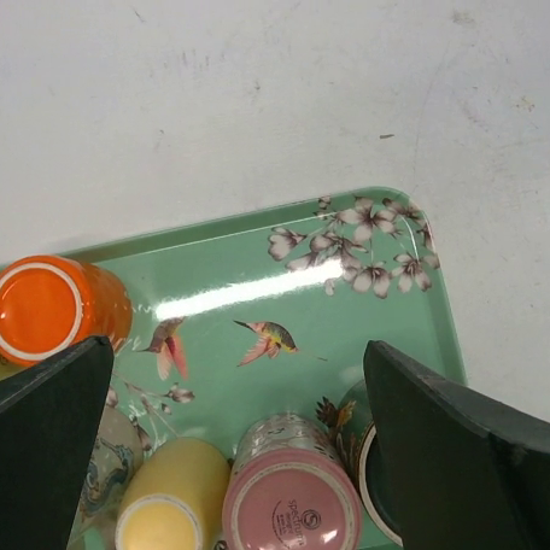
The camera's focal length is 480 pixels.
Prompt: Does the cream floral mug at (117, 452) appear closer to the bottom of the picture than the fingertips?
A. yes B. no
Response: A

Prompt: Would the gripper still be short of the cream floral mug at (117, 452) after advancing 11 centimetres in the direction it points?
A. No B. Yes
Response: A

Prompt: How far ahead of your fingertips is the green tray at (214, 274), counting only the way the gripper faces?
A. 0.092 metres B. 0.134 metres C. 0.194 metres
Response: C

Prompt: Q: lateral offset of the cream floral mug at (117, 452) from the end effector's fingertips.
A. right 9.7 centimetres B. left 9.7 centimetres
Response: B

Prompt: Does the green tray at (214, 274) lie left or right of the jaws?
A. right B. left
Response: B

